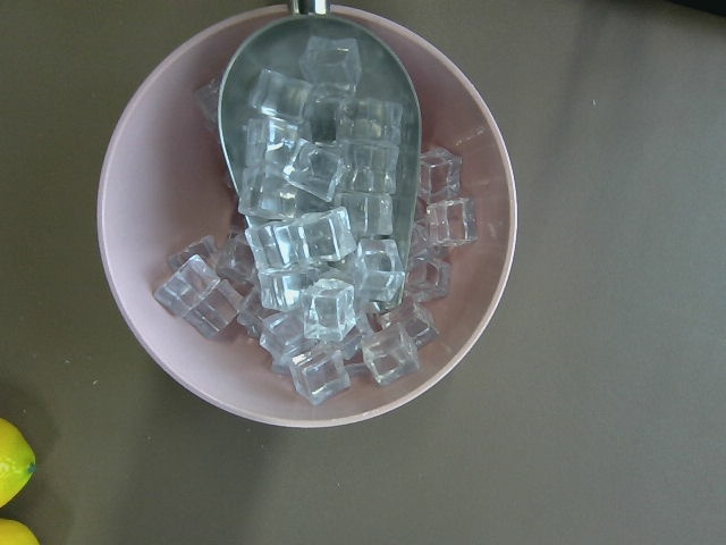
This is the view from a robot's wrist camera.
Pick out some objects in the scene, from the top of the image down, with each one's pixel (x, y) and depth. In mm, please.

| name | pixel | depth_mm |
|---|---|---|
| clear ice cube | [335, 61] | 250 |
| clear ice cube | [273, 93] | 256 |
| clear ice cube | [371, 119] | 253 |
| clear ice cube | [370, 167] | 256 |
| clear ice cube | [440, 169] | 291 |
| clear ice cube | [317, 169] | 255 |
| pink bowl | [161, 191] | 291 |
| clear ice cube | [370, 215] | 258 |
| clear ice cube | [452, 223] | 285 |
| clear ice cube | [205, 246] | 302 |
| clear ice cube | [379, 273] | 250 |
| clear ice cube | [427, 278] | 299 |
| clear ice cube | [185, 288] | 285 |
| clear ice cube | [281, 288] | 265 |
| clear ice cube | [327, 304] | 259 |
| clear ice cube | [416, 320] | 281 |
| clear ice cube | [389, 353] | 272 |
| clear ice cube | [319, 374] | 271 |
| yellow lemon | [17, 460] | 330 |

